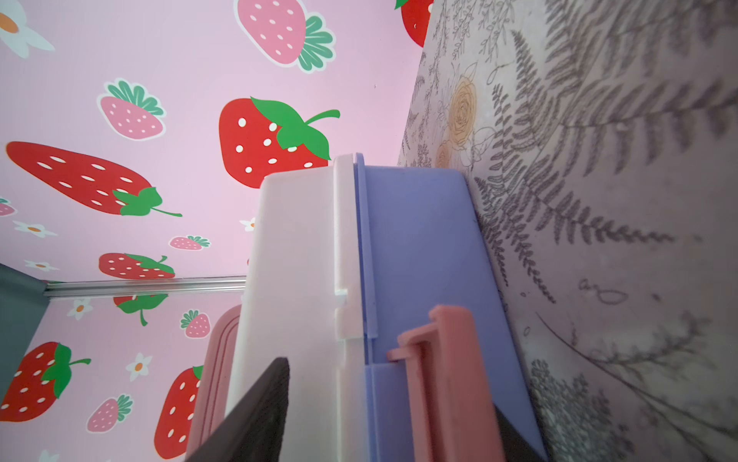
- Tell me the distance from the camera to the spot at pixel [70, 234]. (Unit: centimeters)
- 57.4 centimeters
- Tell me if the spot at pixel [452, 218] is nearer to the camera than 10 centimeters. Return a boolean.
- False
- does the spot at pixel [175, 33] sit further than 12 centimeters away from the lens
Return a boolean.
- True
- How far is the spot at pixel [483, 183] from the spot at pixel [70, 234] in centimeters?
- 83.9 centimeters
